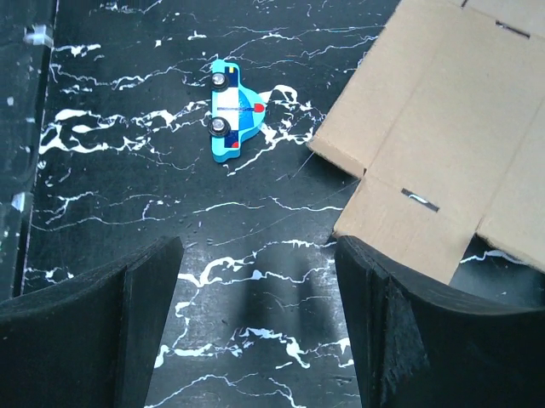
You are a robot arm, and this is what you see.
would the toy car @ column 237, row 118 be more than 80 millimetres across no
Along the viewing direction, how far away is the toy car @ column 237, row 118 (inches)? approximately 9.9 inches
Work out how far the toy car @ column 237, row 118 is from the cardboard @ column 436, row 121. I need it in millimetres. approximately 150 millimetres
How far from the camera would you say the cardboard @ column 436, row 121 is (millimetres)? approximately 251 millimetres
